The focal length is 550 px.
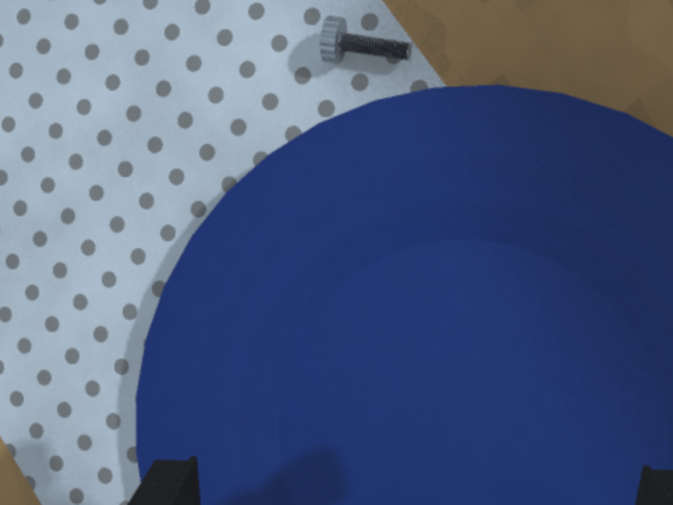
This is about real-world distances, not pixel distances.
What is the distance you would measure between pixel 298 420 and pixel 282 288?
1.79 inches

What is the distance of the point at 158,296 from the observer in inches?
8.05

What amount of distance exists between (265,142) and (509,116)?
0.273 ft

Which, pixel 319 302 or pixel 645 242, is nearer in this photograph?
pixel 645 242

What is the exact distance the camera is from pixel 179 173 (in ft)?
0.669

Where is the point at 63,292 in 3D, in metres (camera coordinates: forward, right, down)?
(0.213, -0.102, 0.015)

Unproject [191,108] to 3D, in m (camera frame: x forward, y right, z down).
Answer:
(0.203, -0.052, -0.051)

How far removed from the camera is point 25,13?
22.0cm

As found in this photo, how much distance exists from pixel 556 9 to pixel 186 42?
0.128 m

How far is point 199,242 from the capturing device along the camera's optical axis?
18.5cm

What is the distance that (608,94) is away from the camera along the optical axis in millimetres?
171

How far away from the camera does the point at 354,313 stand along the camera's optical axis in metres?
0.183

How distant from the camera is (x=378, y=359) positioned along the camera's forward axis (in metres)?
0.181

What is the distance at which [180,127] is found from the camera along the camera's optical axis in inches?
8.04

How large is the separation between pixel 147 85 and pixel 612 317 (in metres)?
0.179
